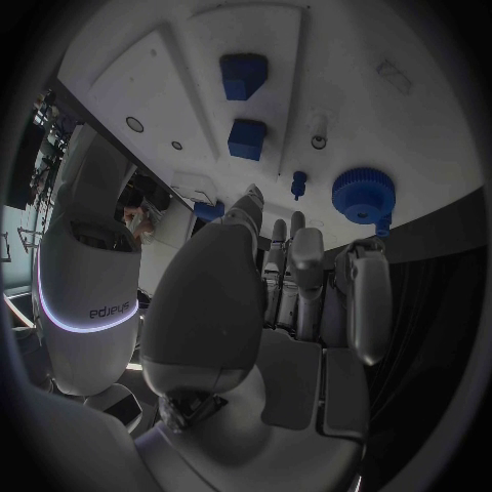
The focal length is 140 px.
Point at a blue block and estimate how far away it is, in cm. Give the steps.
Position in the image: (246, 137)
Opposite edges: (242, 157), (250, 121)
Size in pixels = sqrt((250 - 242)**2 + (157 - 121)**2) = 37 px
Real size ~ 2.1 cm
Depth = focal length * real size / size in pixels = 140 * 2.1 / 37 = 7.9 cm
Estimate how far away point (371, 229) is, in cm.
14.3
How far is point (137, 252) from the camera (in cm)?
27.3
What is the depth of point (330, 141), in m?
0.08
